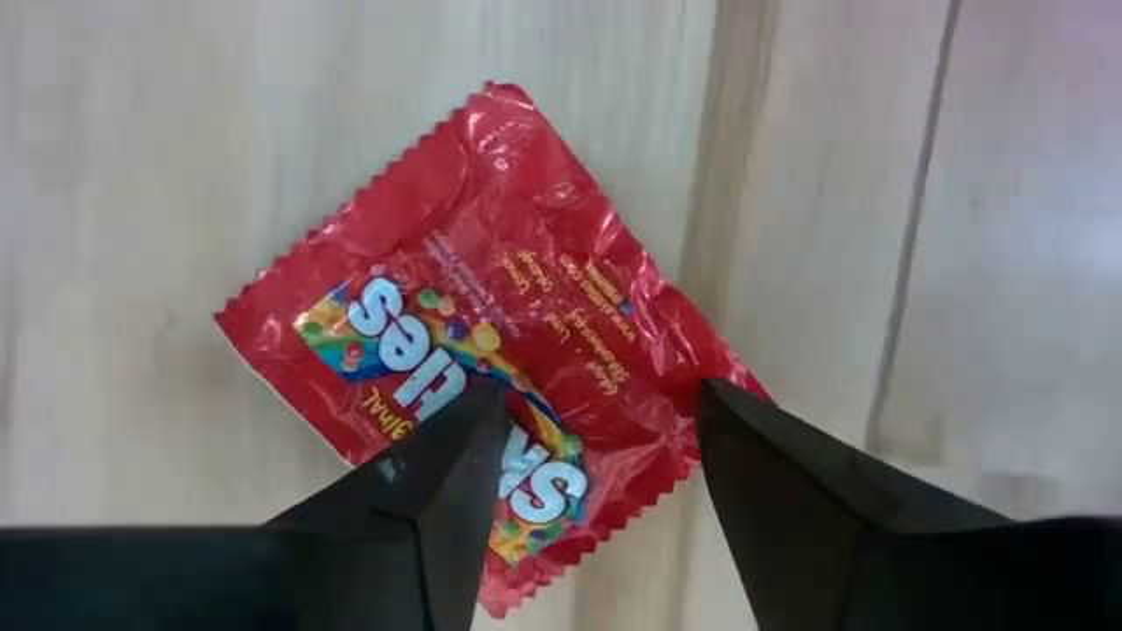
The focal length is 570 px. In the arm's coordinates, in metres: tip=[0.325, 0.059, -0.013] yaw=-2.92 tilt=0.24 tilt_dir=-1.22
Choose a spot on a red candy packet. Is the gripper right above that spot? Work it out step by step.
Red candy packet: pixel (482, 342)
Going straight down, the gripper lands at: (614, 407)
Error right in the image ≈ -0.023 m
Error up in the image ≈ 0.014 m
Image right, in the arm's axes = (cos(yaw), sin(yaw)) = (cos(-2.92), sin(-2.92)) = (-0.976, -0.220)
Image up, in the arm's axes = (-sin(yaw), cos(yaw)) = (0.220, -0.976)
Move = error right * image right + error up * image up = -0.023 * (-0.976, -0.220) + 0.014 * (0.220, -0.976) = (0.026, -0.009) m
New position = tip + move = (0.325, 0.059) + (0.026, -0.009) = (0.351, 0.050) m
Distance to move = sqrt(0.026^2 + (-0.009)^2) = 0.028 m
Lined up (within 0.02 m)? 0.028 >= 0.02, so no
